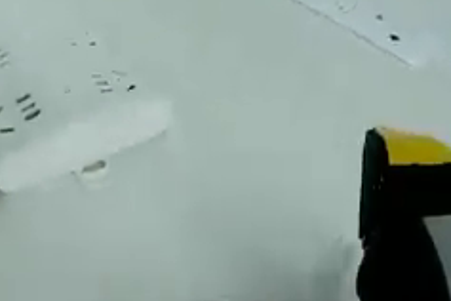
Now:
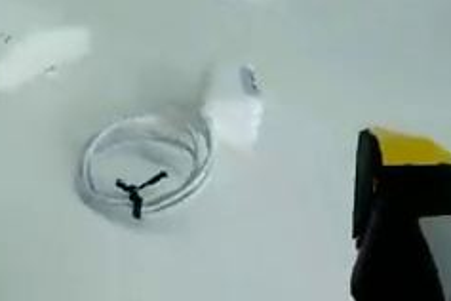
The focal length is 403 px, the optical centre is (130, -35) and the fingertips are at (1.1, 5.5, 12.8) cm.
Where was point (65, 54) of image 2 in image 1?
[127, 136]
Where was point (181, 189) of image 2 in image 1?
out of view
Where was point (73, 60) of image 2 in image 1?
[140, 141]
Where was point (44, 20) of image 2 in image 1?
[111, 61]
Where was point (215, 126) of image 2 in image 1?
out of view
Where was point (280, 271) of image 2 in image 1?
out of view
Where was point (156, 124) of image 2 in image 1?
out of view
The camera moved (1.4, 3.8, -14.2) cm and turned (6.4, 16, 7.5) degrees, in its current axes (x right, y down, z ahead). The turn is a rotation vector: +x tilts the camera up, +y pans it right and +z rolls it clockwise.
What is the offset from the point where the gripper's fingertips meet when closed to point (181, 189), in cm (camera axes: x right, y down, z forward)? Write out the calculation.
Same point in image 1: out of view, so can't triangulate
Depth ~ 17.4 cm
Right of the camera ~ 2.5 cm
Down from the camera ~ 11.0 cm
Offset = (right, down, depth) - fingertips = (2.5, 11.0, 17.4) - (1.1, 5.5, 12.8) = (1.4, 5.5, 4.6) cm
Between the fingers? no
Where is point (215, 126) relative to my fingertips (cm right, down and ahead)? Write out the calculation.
Same point in image 1: out of view, so can't triangulate
Depth ~ 21.1 cm
Right of the camera ~ 4.9 cm
Down from the camera ~ 9.1 cm
Offset = (right, down, depth) - fingertips = (4.9, 9.1, 21.1) - (1.1, 5.5, 12.8) = (3.8, 3.6, 8.3) cm
Between the fingers? no
